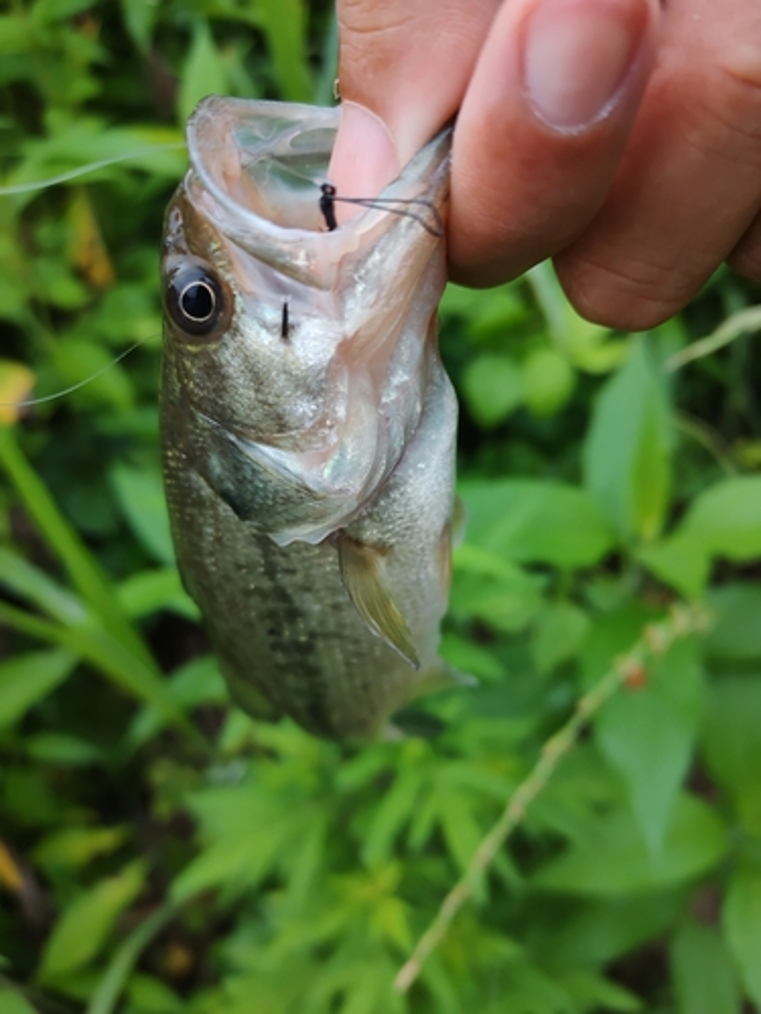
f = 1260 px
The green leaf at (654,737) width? 2 centimetres
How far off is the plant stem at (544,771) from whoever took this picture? 28 centimetres
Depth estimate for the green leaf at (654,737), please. 29 centimetres
